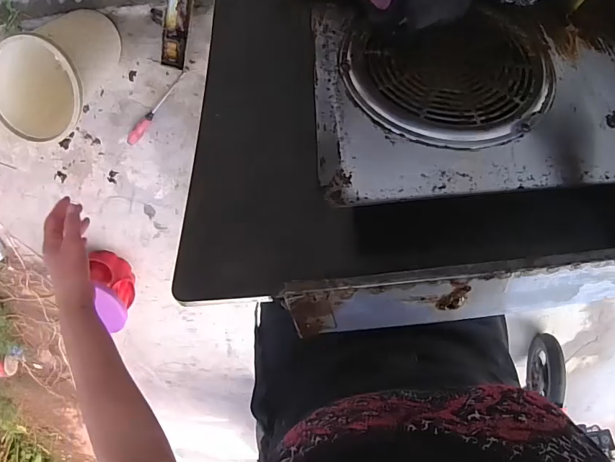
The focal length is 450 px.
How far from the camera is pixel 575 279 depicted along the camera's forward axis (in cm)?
29.7

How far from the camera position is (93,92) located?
1.022 meters

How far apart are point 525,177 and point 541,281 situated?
0.415 ft

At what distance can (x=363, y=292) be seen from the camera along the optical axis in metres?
0.309

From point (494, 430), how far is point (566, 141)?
30.0 cm

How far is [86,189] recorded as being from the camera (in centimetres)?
121.4

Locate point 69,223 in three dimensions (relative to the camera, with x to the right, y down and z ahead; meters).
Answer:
(-0.263, -0.011, 0.442)

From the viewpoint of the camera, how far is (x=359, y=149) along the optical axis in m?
0.419

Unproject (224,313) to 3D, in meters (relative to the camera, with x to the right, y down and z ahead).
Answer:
(-0.302, 0.298, 1.575)

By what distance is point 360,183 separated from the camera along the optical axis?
0.407 meters

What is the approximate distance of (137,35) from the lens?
0.946 meters

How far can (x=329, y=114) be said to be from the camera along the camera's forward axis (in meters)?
0.431

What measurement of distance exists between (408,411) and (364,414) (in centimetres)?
2.8

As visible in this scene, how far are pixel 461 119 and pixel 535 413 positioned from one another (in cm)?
28.7

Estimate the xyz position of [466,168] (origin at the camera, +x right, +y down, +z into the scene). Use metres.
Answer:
(0.148, -0.060, 0.395)

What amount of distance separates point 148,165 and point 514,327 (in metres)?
1.421

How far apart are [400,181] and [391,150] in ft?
0.111

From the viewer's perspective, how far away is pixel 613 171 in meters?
0.368
